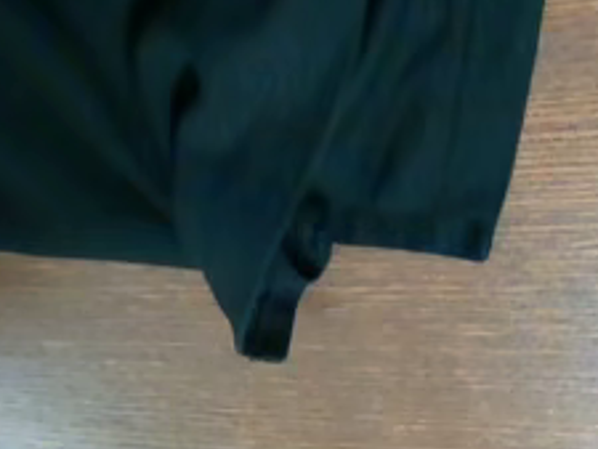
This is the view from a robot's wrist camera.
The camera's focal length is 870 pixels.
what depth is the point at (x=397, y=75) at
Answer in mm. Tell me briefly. Maybe 250 mm.
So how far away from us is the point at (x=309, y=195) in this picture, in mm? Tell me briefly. 255 mm from the camera.
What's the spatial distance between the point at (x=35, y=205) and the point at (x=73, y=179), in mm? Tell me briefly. Just about 18 mm.
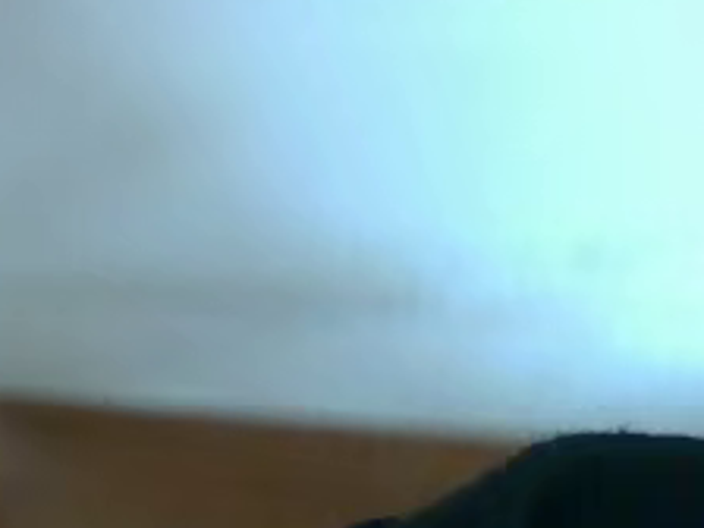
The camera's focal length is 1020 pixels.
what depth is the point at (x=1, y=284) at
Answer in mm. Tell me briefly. Maybe 706 mm.
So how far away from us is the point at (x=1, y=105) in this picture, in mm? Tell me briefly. 580 mm from the camera.
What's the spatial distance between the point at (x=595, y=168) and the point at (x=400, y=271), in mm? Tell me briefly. Just about 137 mm.
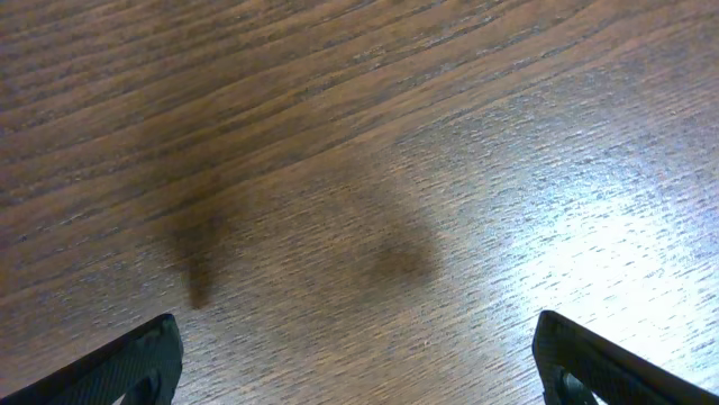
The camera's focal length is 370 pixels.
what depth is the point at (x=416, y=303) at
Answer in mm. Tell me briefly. Maybe 119 mm.
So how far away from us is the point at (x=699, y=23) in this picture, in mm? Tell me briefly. 117 mm from the camera.
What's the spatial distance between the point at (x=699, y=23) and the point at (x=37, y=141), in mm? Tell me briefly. Just about 199 mm.
